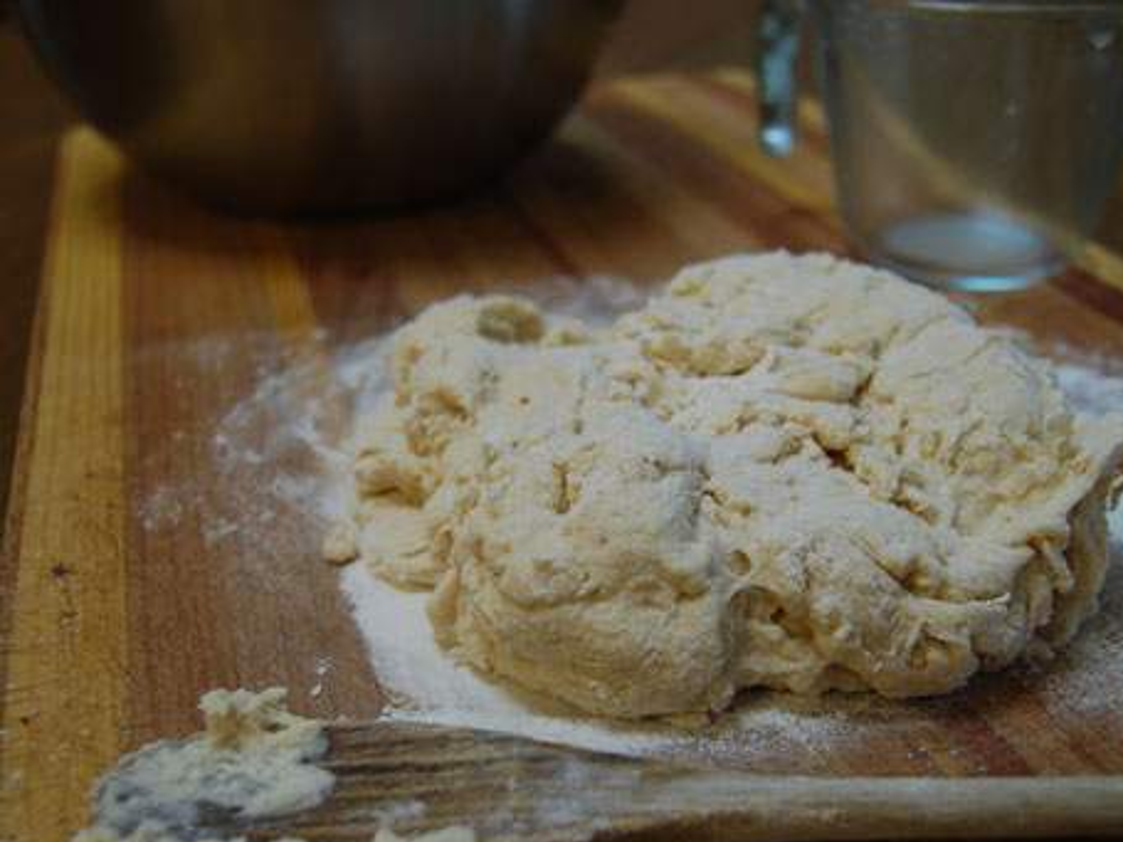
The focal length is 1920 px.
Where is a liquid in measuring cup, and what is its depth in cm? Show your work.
Location: (966, 250)
Endpoints: (862, 243), (1062, 258)
Size in the image = sqrt((1062 - 862)^2 + (258 - 243)^2) = 201 px
True size ≈ 7.5 cm
Distance from the camera = focal length * true size / size in the image = 1920 * 7.5 / 201 = 71.6 cm
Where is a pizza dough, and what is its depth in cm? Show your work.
Location: (736, 490)
Endpoints: (359, 482), (1114, 497)
Size in the image = sqrt((1114 - 359)^2 + (497 - 482)^2) = 755 px
True size ≈ 20.8 cm
Distance from the camera = focal length * true size / size in the image = 1920 * 20.8 / 755 = 52.9 cm
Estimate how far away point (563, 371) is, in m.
0.569
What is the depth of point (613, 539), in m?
0.500
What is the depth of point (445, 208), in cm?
79.7
